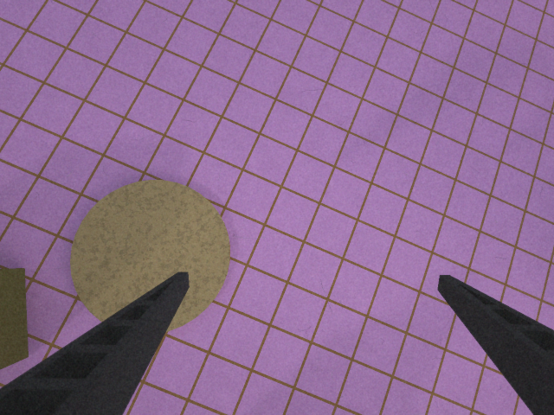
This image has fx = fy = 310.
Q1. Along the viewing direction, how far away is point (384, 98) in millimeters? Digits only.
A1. 221

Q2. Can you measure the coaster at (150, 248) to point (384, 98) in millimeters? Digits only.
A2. 188

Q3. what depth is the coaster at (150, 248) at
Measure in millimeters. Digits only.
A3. 189

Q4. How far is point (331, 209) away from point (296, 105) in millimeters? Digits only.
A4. 76

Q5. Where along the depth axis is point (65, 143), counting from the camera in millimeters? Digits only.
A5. 199

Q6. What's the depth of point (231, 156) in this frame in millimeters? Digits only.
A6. 206

